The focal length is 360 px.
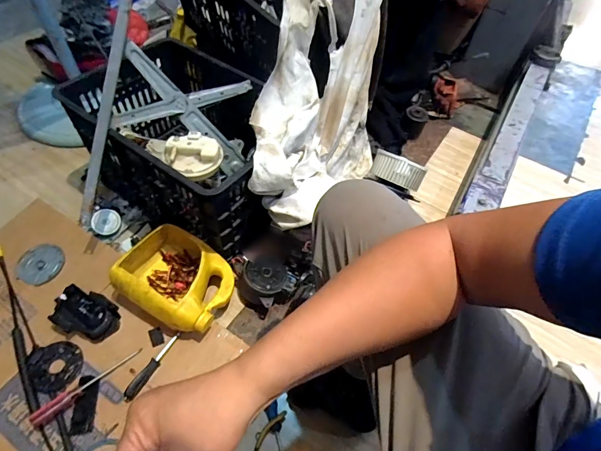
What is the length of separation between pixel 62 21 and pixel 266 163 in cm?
112.1

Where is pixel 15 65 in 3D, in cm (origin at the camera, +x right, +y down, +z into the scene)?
(-109.8, -61.7, 138.8)

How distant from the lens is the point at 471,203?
92.3 centimetres

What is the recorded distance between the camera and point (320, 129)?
0.90 meters

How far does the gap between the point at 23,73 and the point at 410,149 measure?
1.46m

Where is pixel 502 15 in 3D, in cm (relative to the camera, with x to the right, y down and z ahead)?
(72.2, -74.9, 128.5)

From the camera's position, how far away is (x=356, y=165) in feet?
3.60

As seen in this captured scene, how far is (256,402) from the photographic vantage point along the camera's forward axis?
0.880 ft

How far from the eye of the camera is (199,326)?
718 millimetres

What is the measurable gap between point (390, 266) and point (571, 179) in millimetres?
1235

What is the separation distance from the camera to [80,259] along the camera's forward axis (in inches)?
33.78

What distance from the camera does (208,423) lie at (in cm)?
25.4

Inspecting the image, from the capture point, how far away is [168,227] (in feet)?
2.65

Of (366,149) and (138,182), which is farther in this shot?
(366,149)

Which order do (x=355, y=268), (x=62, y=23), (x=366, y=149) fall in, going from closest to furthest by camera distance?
(x=355, y=268)
(x=366, y=149)
(x=62, y=23)

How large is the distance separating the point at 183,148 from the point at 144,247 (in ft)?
0.78

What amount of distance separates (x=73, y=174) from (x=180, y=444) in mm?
1036

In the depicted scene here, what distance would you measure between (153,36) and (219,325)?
1.05m

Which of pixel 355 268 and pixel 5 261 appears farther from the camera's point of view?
pixel 5 261

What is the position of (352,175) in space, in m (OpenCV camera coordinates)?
(0.159, -0.153, 1.097)

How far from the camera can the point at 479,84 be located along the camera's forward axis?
1.42 metres

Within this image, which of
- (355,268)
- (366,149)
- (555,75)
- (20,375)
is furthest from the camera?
(555,75)

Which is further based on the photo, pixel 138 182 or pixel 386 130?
pixel 386 130
